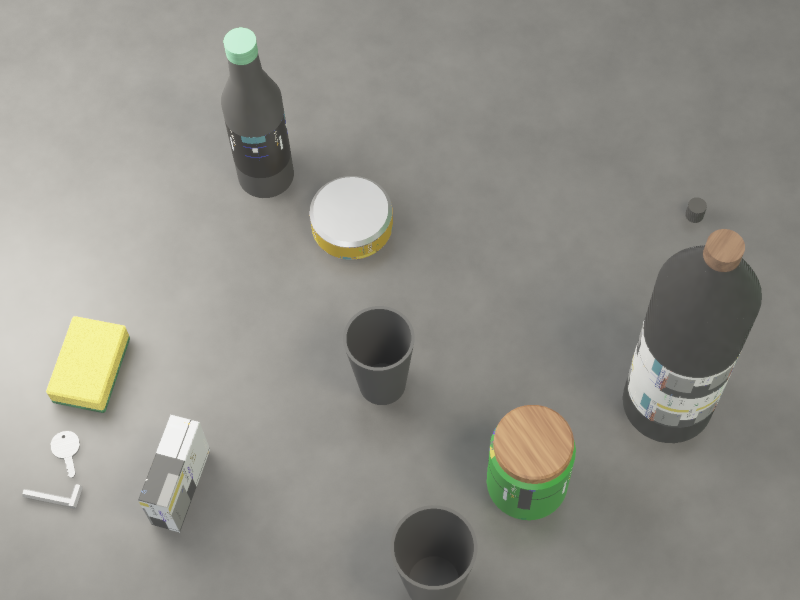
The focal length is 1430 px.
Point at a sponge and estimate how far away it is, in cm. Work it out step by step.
Position in the image: (88, 364)
Edge pixels: (74, 406), (102, 322)
Size in the image = √((102 - 74)² + (406 - 322)²) = 89 px
Physical size ≈ 8.9 cm
Distance = focal length · physical size / size in the image = 1430 · 8.9 / 89 = 143.0 cm
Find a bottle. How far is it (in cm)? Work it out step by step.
Position in the image: (691, 338)
Edge pixels: (644, 319), (740, 351)
Size in the image = √((740 - 644)² + (351 - 319)²) = 101 px
Physical size ≈ 8.5 cm
Distance = focal length · physical size / size in the image = 1430 · 8.5 / 101 = 120.3 cm
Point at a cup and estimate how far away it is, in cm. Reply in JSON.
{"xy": [379, 348], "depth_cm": 139.1}
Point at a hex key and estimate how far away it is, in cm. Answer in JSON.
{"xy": [55, 498], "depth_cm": 135.5}
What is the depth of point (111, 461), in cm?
137.9
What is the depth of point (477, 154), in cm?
153.0
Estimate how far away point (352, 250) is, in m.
1.451
